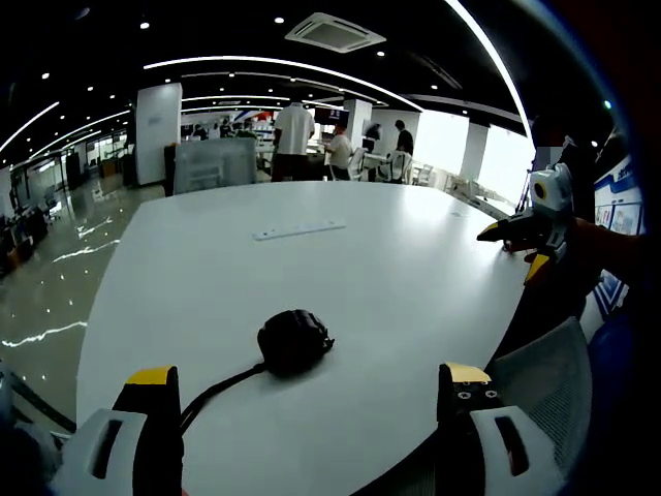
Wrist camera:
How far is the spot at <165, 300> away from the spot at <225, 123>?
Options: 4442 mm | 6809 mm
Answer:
6809 mm
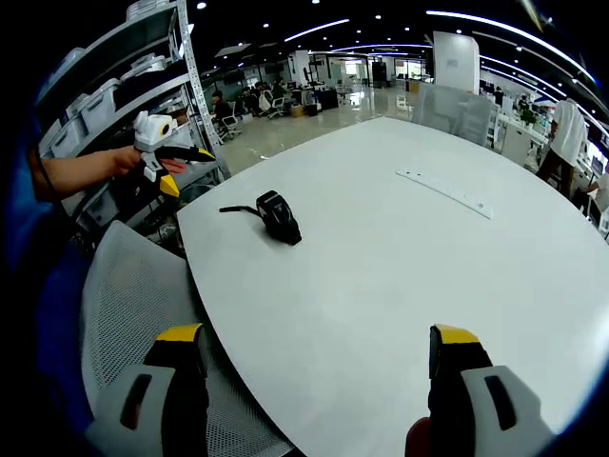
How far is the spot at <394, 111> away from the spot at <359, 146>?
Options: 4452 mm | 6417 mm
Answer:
4452 mm
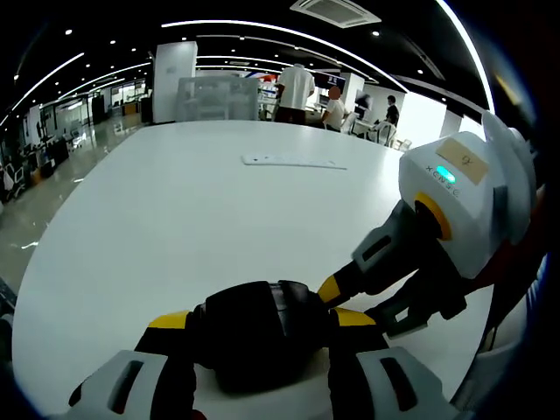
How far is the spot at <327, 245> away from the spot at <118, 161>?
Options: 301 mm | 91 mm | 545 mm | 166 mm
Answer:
545 mm
